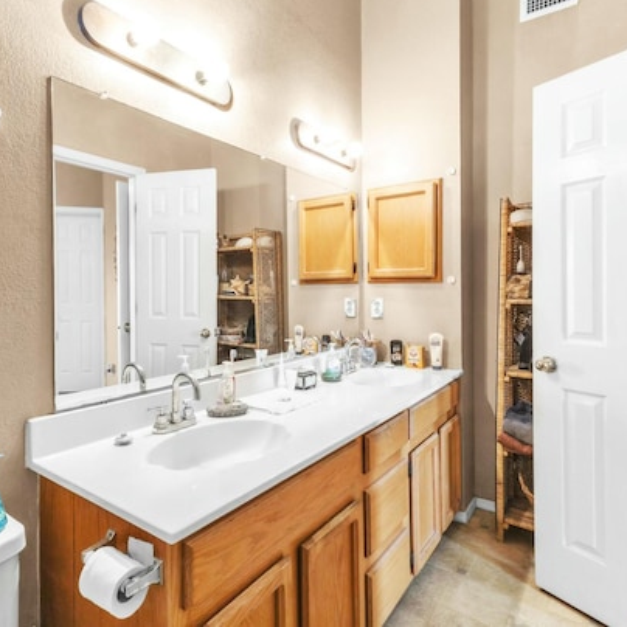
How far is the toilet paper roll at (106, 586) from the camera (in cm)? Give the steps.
Endpoints: (83, 559), (145, 597)
True size ≈ 13.4 cm
Size in the image = √((145 - 83)² + (597 - 559)²) = 73 px
Focal length ≈ 450 px
Distance = focal length · true size / size in the image = 450 · 13.4 / 73 = 82.6 cm
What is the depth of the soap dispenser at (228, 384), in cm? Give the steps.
Endpoints: (227, 360), (227, 403)
True size ≈ 15.2 cm
Size in the image = 403 - 360 = 43 px
Distance = focal length · true size / size in the image = 450 · 15.2 / 43 = 159.1 cm
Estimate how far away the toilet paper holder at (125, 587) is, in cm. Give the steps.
Endpoints: (108, 530), (159, 584)
True size ≈ 13.7 cm
Size in the image = √((159 - 108)² + (584 - 530)²) = 74 px
Distance = focal length · true size / size in the image = 450 · 13.7 / 74 = 83.3 cm
